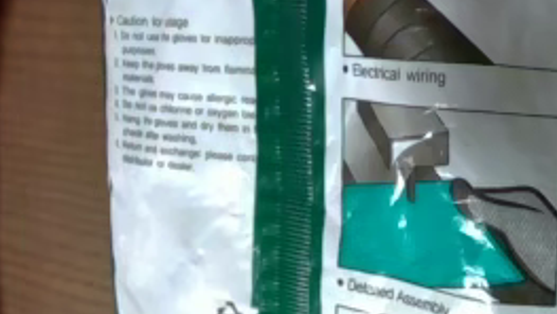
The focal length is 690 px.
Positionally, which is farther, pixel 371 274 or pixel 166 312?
pixel 166 312

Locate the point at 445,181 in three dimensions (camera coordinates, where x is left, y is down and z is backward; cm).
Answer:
(-3.4, 0.5, -13.4)

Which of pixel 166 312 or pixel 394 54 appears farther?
pixel 166 312

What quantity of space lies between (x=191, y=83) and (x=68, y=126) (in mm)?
59

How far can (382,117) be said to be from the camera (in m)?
0.140

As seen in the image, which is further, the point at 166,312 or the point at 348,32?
the point at 166,312

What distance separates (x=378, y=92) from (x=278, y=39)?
28 millimetres

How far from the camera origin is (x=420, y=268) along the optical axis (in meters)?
0.140

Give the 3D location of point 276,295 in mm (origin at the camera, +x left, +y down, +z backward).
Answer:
(0, 32, -164)

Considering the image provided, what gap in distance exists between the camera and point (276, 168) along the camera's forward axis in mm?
160

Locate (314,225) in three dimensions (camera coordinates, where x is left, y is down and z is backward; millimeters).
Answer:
(-9, 15, -155)

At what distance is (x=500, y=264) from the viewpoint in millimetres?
131

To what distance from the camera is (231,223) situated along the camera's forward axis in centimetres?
17.0

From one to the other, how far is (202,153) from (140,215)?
28mm

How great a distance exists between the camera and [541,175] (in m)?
0.128

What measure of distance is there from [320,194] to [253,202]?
0.064 feet

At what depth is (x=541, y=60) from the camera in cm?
12.6

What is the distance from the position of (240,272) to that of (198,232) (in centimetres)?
1.5

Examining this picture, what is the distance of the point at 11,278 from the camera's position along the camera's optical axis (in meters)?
0.239

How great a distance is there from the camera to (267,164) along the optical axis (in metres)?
0.162

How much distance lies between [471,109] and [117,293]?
0.115 metres
